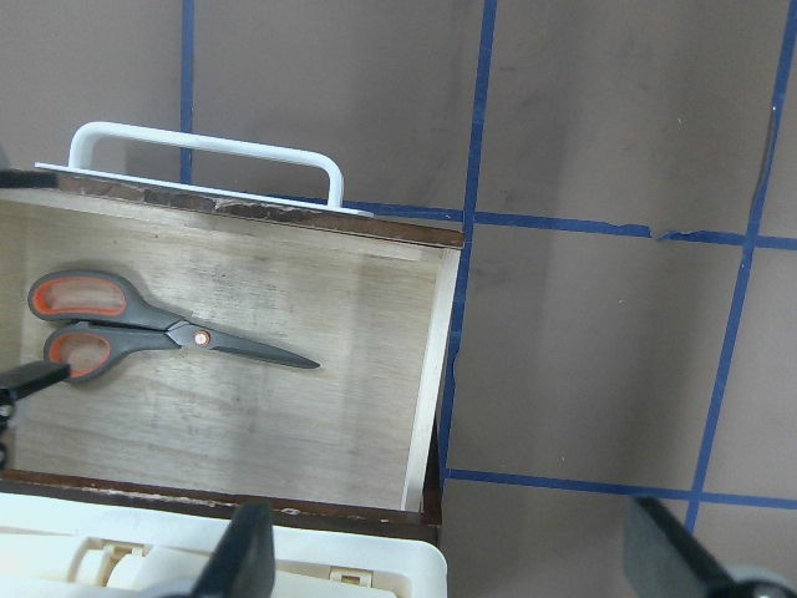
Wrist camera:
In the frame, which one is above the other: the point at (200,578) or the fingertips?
The fingertips

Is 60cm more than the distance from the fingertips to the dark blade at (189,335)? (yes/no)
Yes

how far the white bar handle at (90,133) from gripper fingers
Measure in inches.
12in

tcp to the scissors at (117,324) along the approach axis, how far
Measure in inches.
9in

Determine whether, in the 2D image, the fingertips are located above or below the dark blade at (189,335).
Below

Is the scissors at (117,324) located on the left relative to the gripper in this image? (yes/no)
Yes

